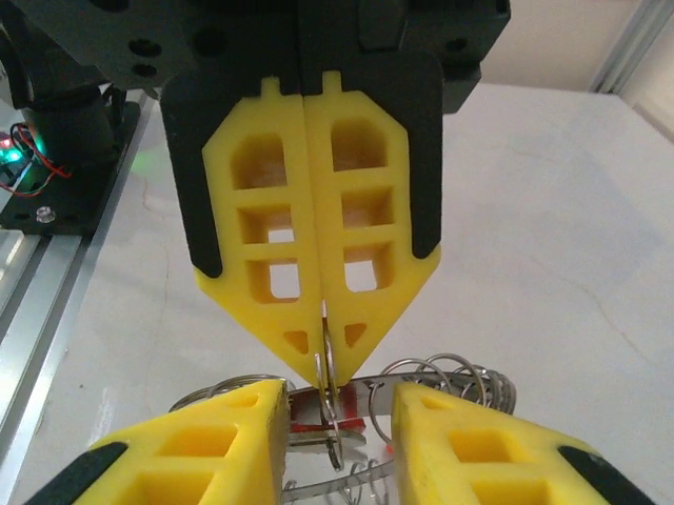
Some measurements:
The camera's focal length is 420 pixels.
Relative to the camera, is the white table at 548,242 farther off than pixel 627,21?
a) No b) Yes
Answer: a)
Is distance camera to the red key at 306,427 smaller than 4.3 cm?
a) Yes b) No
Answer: b)
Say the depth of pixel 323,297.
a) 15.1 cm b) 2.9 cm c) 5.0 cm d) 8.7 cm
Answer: d)
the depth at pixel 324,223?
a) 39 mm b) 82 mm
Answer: b)
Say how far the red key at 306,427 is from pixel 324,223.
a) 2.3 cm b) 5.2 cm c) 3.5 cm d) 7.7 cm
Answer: b)
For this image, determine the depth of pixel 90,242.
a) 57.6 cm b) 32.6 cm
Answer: b)
